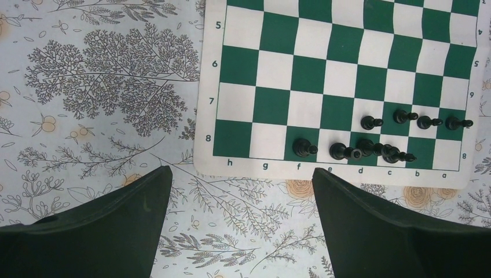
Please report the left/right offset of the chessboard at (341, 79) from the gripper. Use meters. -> Right 0.105 meters.
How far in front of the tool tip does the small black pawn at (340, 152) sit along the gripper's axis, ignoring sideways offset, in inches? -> 3.1 inches.
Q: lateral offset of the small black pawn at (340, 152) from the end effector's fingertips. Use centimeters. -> Right 10.0 centimeters.
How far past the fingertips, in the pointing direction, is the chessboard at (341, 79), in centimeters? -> 14.4 centimeters.
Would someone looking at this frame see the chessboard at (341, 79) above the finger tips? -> Yes.
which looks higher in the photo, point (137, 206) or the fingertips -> The fingertips.
